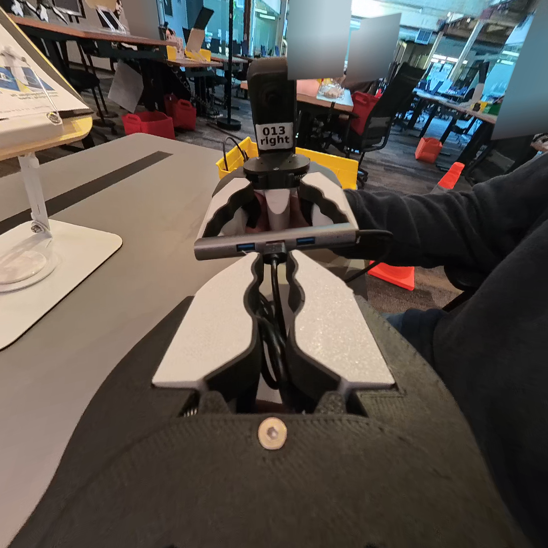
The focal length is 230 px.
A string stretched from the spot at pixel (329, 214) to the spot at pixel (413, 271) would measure 159.1 cm.
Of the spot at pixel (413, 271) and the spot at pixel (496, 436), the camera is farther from the spot at pixel (413, 271).
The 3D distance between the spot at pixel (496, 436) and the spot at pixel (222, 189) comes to 32.9 cm.
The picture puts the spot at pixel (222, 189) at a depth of 22.1 cm.
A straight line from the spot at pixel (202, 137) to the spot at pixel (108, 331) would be 340.7 cm long.
